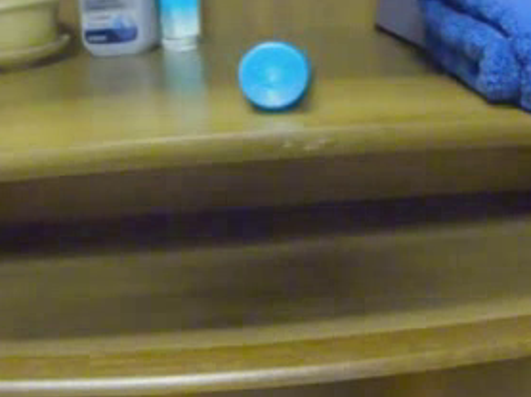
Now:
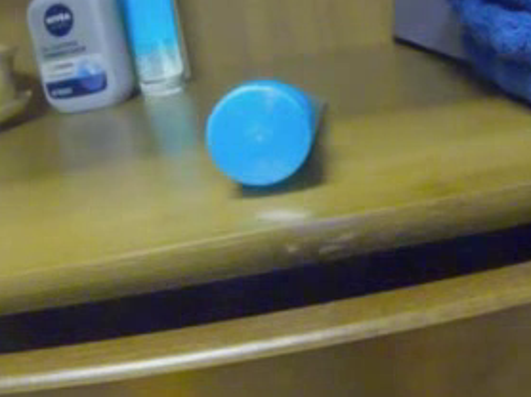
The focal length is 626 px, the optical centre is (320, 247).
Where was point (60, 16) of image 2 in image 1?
out of view
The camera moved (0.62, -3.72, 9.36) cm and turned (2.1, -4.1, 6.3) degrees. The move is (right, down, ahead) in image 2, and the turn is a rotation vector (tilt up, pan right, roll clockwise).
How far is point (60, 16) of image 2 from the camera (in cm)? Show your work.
Match in image 1: out of view, so can't triangulate
Depth by eye ≈ 35.4 cm
